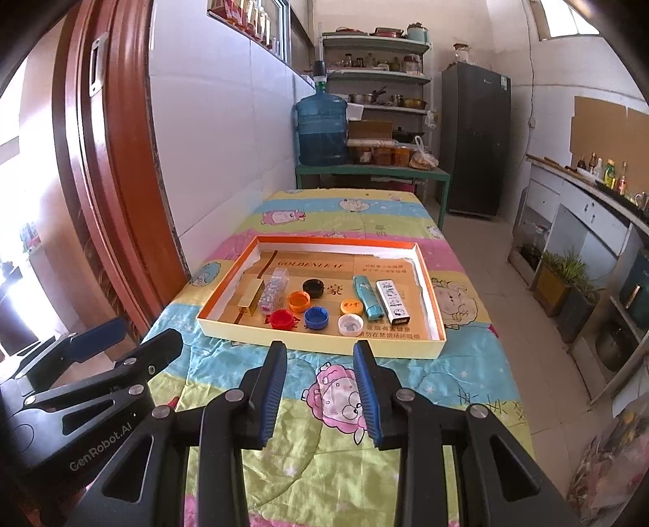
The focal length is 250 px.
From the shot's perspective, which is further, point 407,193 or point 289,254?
point 407,193

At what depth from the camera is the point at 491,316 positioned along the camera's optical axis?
3.338 feet

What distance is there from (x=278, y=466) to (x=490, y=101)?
2.573 metres

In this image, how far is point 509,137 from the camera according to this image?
1.492 meters

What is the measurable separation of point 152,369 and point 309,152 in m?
1.310

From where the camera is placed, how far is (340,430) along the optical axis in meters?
0.205

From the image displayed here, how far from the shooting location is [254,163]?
0.682 meters

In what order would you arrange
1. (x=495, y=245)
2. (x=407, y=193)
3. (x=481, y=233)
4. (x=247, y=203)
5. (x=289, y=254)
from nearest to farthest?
1. (x=289, y=254)
2. (x=247, y=203)
3. (x=407, y=193)
4. (x=495, y=245)
5. (x=481, y=233)

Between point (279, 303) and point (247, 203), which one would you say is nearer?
point (279, 303)

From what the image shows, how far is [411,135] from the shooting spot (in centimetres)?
193.4

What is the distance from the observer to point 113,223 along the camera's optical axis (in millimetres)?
272

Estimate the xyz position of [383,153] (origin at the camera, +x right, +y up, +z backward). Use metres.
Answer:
(0.324, 0.686, -1.159)

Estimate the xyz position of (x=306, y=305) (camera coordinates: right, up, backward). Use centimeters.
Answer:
(-2.0, -3.0, -33.4)

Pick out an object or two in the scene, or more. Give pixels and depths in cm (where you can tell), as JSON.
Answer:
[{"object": "shallow cardboard tray", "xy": [243, 330], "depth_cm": 27.8}, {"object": "counter", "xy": [588, 203]}]

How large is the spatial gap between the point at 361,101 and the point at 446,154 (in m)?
0.914

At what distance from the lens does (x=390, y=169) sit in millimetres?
1139

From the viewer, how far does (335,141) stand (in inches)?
45.03
